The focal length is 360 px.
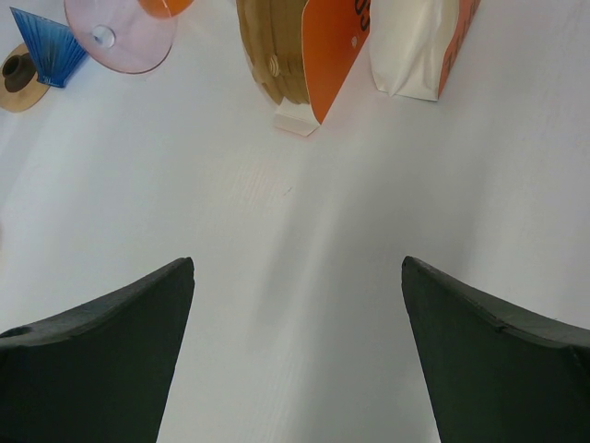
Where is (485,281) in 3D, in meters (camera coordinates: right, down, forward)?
(0.133, 0.041, 0.257)

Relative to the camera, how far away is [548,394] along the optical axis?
62mm

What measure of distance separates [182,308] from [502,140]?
267 mm

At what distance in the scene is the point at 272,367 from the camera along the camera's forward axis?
29.4 centimetres

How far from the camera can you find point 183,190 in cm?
37.6

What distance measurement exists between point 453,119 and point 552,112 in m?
0.07

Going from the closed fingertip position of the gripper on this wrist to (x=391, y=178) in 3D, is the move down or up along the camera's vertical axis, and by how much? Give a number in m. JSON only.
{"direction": "up", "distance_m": 0.055}

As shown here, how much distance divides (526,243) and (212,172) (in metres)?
0.28

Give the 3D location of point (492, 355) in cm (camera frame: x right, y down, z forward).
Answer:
(4.3, 2.9, 7.9)

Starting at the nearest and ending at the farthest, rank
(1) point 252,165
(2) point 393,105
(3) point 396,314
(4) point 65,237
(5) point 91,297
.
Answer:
(3) point 396,314
(2) point 393,105
(1) point 252,165
(5) point 91,297
(4) point 65,237

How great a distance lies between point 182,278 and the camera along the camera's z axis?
5.32 inches

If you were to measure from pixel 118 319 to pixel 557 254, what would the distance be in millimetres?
272

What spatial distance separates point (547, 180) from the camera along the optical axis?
0.853ft

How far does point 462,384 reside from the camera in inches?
3.71

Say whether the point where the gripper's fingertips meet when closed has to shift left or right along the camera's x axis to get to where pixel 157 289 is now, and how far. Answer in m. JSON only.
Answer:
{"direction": "left", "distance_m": 0.043}

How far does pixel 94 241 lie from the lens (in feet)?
1.32

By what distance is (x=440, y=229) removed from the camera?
0.910 feet

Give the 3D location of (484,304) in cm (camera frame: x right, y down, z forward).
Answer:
(4.8, 2.1, 9.3)

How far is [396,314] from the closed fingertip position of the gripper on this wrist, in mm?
152

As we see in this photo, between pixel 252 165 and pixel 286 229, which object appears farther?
pixel 252 165

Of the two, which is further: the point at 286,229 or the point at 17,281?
the point at 17,281

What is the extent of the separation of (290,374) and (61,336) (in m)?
0.24

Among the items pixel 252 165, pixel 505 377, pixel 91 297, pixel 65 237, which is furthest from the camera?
pixel 65 237

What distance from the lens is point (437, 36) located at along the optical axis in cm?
26.5

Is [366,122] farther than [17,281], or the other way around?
[17,281]

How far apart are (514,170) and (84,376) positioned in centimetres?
29.4

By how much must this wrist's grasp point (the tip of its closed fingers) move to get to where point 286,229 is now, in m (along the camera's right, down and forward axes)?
(-0.010, -0.012, 0.174)
